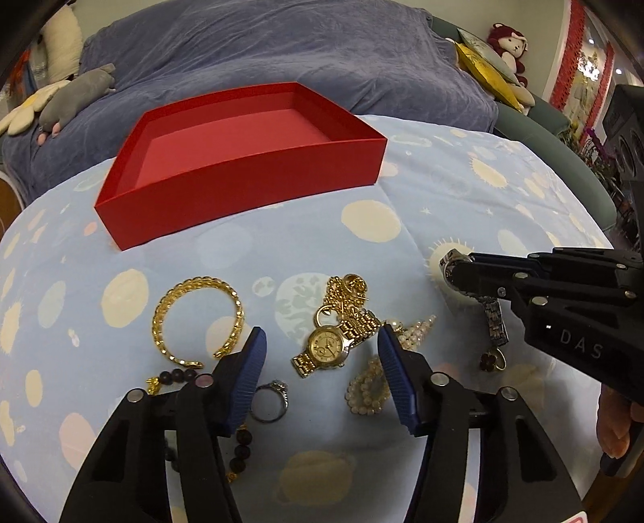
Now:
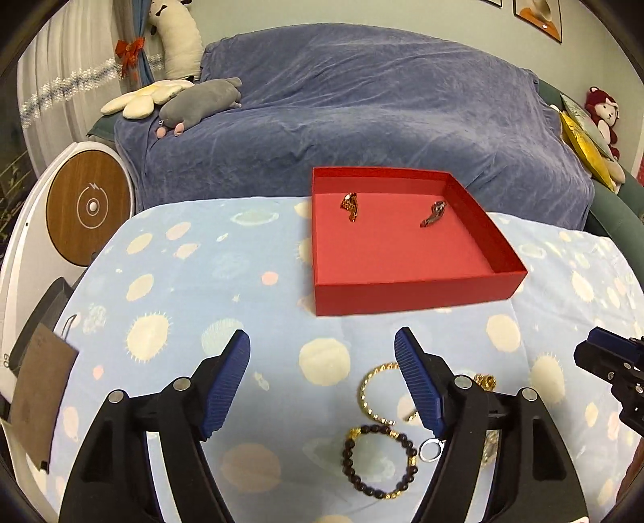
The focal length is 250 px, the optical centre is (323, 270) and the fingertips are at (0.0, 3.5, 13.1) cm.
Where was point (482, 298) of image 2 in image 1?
[332, 186]
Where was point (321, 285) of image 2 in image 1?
[102, 205]
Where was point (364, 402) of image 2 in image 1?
[159, 339]
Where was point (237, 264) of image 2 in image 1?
[70, 227]
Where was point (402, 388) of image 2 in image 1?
[213, 311]
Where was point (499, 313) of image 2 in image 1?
[362, 199]
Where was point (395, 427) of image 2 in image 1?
[203, 370]
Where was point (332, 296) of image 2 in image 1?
[120, 215]
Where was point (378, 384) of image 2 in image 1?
[180, 311]
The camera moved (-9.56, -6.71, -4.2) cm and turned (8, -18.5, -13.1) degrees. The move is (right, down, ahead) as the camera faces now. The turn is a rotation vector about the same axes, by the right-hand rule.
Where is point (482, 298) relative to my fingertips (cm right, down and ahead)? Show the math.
Same point in image 1: (332, 186)
Lens distortion: too large to triangulate
Depth ≈ 23.9 cm
Right of the camera ≈ 17.9 cm
Down from the camera ≈ 3.2 cm
Offset = (right, down, depth) − fingertips = (17.9, 3.2, 23.9) − (0.0, 3.5, 13.1) = (17.9, -0.3, 10.8) cm
Is that point where the fingertips would close? no
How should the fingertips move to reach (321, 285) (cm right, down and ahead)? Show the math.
Same point in image 1: (102, 205)
Lens distortion: too large to triangulate
Depth ≈ 20.7 cm
Right of the camera = (x − centre x) × depth ÷ focal length = (321 − 323) × 20.7 ÷ 250 = -0.2 cm
Down from the camera = (y − centre y) × depth ÷ focal length = (285 − 270) × 20.7 ÷ 250 = 1.2 cm
Offset = (right, down, depth) − fingertips = (-0.2, 1.2, 20.7) − (0.0, 3.5, 13.1) = (-0.2, -2.3, 7.6) cm
Is that point where the fingertips would close? no
